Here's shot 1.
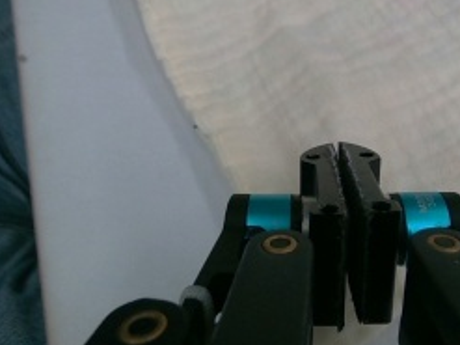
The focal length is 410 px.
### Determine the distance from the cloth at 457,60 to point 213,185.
0.091 m

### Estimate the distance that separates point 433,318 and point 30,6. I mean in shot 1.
0.198 m

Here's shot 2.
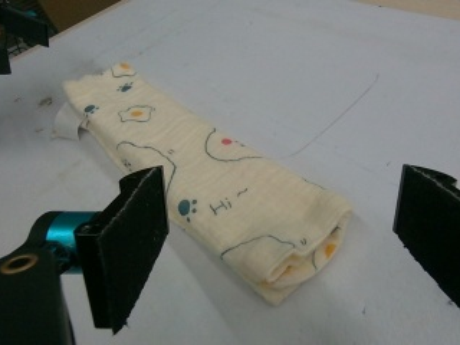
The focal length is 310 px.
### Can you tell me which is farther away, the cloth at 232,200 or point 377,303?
the cloth at 232,200

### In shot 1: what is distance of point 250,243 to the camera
0.070 m

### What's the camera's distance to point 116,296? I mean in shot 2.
0.072 m

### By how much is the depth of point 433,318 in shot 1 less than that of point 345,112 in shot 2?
0.184 m

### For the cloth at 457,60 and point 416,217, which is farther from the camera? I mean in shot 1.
the cloth at 457,60

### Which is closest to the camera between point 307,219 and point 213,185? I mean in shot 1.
point 307,219

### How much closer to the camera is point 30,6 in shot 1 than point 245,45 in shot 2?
0.160 m

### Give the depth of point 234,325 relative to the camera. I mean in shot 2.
0.164 m

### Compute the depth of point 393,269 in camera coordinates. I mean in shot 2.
0.160 m

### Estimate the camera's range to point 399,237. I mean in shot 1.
0.074 m

